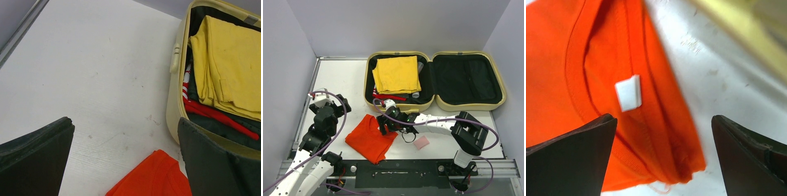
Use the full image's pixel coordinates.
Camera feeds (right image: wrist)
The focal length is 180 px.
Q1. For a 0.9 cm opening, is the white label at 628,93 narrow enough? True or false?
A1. False

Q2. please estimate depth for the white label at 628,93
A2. Around 166 mm

